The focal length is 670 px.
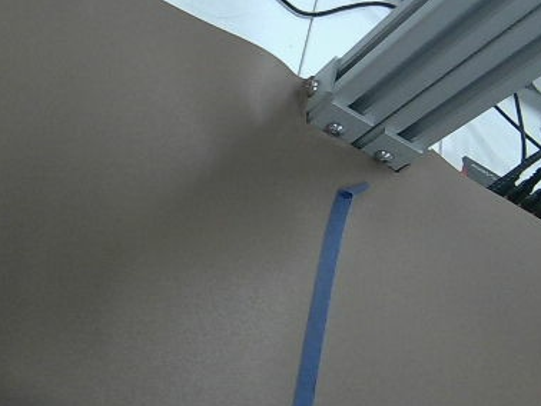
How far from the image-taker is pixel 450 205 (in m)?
0.40

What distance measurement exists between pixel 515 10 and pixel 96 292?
203 millimetres

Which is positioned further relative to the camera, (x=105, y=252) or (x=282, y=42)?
(x=282, y=42)

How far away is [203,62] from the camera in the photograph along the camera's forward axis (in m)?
0.34

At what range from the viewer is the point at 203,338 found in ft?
0.92

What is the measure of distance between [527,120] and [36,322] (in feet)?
1.83

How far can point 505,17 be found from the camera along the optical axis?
278mm

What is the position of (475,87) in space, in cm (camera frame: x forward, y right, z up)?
(31.7, 9.5, 5.4)

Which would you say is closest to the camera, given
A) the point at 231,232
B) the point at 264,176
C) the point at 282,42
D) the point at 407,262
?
the point at 231,232

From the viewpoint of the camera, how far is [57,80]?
29.2 centimetres

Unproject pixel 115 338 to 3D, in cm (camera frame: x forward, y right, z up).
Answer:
(25.9, -6.1, -5.3)

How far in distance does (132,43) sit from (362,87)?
0.12 meters

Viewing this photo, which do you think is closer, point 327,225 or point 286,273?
point 286,273

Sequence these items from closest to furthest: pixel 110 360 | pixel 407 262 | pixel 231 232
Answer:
1. pixel 110 360
2. pixel 231 232
3. pixel 407 262

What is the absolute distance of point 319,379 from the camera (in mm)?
301

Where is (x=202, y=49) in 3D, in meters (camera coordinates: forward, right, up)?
(0.344, -0.035, 0.080)

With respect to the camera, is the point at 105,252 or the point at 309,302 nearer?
the point at 105,252

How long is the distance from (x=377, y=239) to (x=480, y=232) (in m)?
0.08

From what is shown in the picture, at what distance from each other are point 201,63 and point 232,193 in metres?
0.07

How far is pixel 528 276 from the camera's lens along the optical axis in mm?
408

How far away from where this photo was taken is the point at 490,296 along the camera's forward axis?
383 mm

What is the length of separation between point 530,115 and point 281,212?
0.44m

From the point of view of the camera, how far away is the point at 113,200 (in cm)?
28.3
